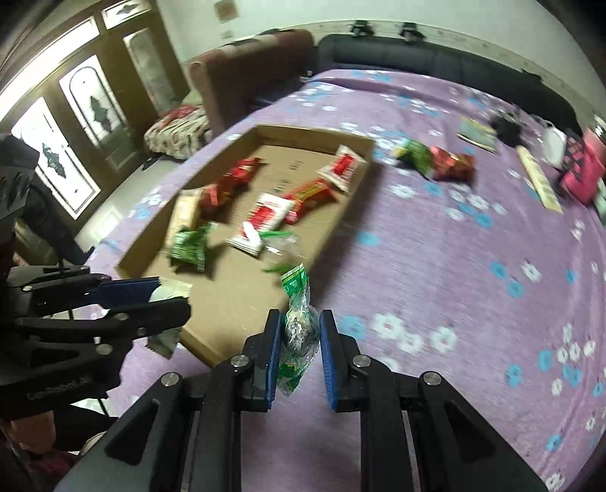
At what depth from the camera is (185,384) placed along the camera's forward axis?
6.8 cm

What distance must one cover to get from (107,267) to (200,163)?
22.8cm

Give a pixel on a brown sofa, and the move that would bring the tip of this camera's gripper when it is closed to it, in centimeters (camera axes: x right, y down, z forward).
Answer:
[242,68], offset (-33.9, -112.6, 87.4)

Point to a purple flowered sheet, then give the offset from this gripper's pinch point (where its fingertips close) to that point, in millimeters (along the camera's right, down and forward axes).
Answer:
(435,242), offset (133, -49, 74)

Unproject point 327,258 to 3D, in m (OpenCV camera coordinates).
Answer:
(0.025, 0.002, 0.216)

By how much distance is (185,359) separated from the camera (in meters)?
0.177

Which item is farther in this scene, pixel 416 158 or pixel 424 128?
pixel 424 128

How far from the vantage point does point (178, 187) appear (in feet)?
1.055

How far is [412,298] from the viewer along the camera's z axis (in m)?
0.180

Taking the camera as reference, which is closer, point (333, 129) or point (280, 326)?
point (280, 326)

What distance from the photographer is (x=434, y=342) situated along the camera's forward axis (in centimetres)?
15.5

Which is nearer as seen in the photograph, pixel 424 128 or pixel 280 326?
pixel 280 326

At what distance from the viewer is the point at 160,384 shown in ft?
0.199

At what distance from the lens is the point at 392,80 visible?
1.354 ft

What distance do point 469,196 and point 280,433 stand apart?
12.48 inches

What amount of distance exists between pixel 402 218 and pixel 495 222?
0.409ft

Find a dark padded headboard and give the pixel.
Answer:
(435, 57)

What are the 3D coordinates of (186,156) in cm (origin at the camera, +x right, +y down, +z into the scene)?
(-96.9, -84.3, 167.5)

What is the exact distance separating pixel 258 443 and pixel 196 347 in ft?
0.311

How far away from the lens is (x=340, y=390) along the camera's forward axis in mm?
68
